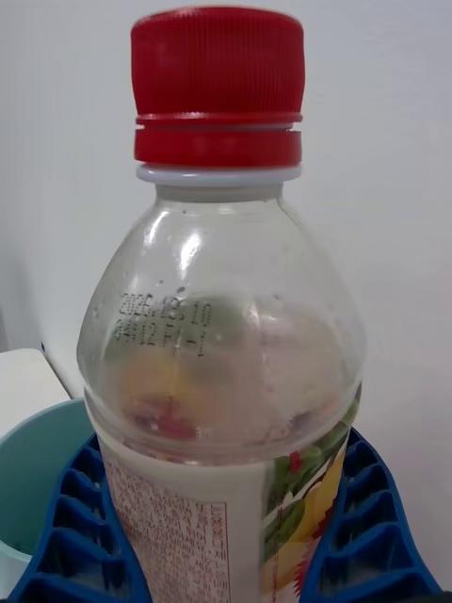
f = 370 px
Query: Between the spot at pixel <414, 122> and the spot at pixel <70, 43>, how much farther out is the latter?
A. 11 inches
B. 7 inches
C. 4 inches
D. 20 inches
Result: A
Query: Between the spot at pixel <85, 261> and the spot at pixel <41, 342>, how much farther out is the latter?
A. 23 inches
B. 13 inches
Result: B
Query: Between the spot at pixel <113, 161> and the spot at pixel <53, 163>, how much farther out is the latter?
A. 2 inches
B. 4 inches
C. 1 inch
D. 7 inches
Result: D
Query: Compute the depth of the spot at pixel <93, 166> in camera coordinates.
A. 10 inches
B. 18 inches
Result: B
